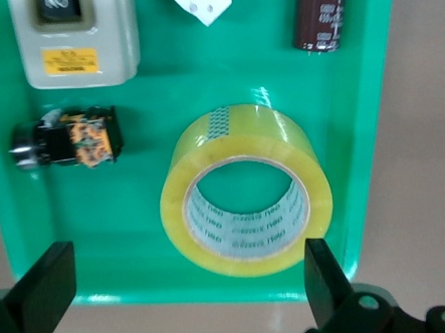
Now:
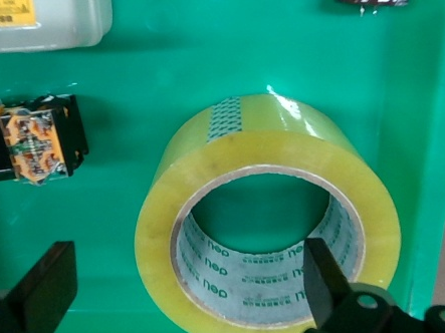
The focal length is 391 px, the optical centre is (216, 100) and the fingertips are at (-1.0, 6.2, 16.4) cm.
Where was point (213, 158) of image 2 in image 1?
[210, 152]
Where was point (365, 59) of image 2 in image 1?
[314, 81]
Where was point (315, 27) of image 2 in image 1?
[280, 59]
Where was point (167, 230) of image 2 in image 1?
[181, 197]
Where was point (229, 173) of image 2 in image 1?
[221, 160]
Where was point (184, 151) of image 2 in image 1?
[191, 147]
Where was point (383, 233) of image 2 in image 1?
[321, 198]
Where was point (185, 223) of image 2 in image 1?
[193, 193]
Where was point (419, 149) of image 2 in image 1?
[349, 143]
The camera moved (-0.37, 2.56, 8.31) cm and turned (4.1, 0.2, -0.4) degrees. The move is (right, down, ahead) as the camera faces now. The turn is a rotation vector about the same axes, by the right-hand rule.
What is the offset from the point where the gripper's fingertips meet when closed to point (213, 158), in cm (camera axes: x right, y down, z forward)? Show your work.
Match in image 1: (210, 152)
Lens distortion: small
Without the rotation = (210, 152) rotated by (-4.1, -0.2, 0.4) degrees = (208, 181)
Disparity in y = 181 - 158 = 23 px
Pixels from centre = 181 - 100 = 81 px
Depth = (focal length * move down - pixels from centre * move ahead) / disparity = (391 * 2.56 - 81 * 8.31) / 23 = (1000.96 - 673.11) / 23 = 327.85 / 23 = 14.3 cm
Right of the camera = (x - centre x) * depth / focal length = (213 - 216) * 14.3 / 391 = -0.1 cm
Down from the camera = (y - centre y) * depth / focal length = (158 - 100) * 14.3 / 391 = 2.1 cm
From the fingertips = (right, down, depth) - fingertips = (-0.1, 2.1, 14.3) - (-1.0, 6.2, 16.4) = (0.9, -4.1, -2.1) cm
Is that point where the fingertips would close? no
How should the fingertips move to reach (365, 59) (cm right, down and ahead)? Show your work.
Match in image 1: (314, 81)
Lens distortion: small
Without the rotation = (314, 81) rotated by (-4.1, -0.2, 0.4) degrees = (312, 110)
Disparity in x = 312 - 365 = -53 px
Pixels from centre = 312 - 216 = 96 px
Depth = (focal length * move right - pixels from centre * move ahead) / disparity = (391 * (-0.37) - 96 * 8.31) / (-53) = (-144.67 - 797.76) / (-53) = -942.43 / (-53) = 17.8 cm
Right of the camera = (x - centre x) * depth / focal length = (365 - 216) * 17.8 / 391 = 6.8 cm
Down from the camera = (y - centre y) * depth / focal length = (59 - 100) * 17.8 / 391 = -1.9 cm
From the fingertips = (right, down, depth) - fingertips = (6.8, -1.9, 17.8) - (-1.0, 6.2, 16.4) = (7.8, -8.1, 1.4) cm
Is that point where the fingertips would close? no
